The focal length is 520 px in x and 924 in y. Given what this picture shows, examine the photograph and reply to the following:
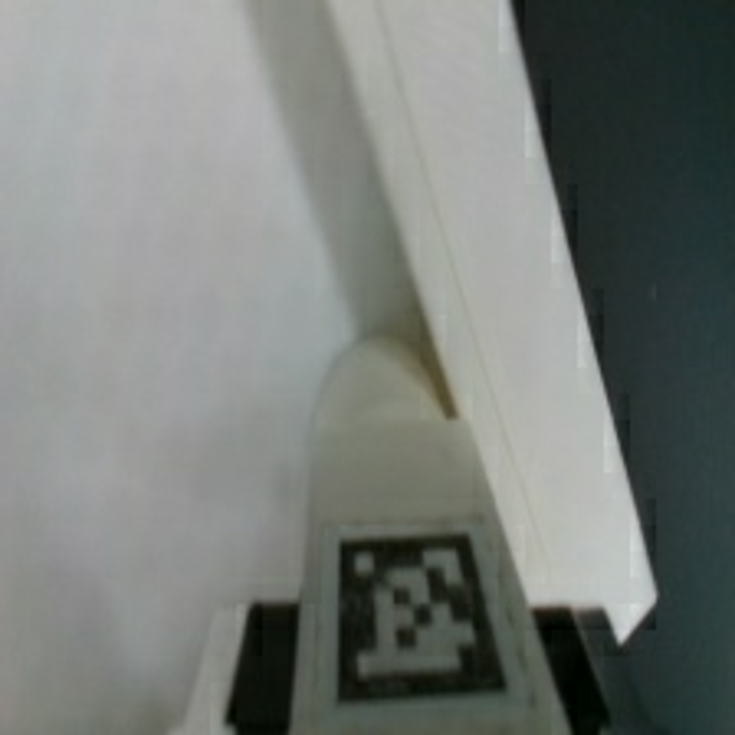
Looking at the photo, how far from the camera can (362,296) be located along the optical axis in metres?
0.12

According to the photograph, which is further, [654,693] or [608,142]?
[654,693]

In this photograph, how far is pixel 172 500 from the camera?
127 mm

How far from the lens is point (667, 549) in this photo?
152 mm

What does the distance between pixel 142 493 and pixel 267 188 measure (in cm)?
5.2

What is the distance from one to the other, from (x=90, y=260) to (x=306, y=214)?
4.8 centimetres

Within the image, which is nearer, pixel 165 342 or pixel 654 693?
pixel 165 342

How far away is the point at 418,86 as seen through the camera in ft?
0.30

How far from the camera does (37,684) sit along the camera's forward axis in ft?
0.43

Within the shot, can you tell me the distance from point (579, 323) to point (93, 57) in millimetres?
105

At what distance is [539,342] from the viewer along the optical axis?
0.10 metres

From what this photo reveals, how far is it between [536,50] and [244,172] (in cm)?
7.0

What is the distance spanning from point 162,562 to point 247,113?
66 millimetres

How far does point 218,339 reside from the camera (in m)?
0.12

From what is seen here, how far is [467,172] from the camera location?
0.315ft

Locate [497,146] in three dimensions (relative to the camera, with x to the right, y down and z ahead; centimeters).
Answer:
(2.3, -2.2, 9.6)

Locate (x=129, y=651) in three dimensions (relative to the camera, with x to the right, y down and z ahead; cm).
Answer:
(-6.2, 4.2, 13.3)

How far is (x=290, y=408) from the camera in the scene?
12.7cm

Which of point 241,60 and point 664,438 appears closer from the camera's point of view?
point 241,60

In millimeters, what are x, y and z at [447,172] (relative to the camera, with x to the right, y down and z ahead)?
(14, -20, 96)

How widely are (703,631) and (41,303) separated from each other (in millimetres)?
188
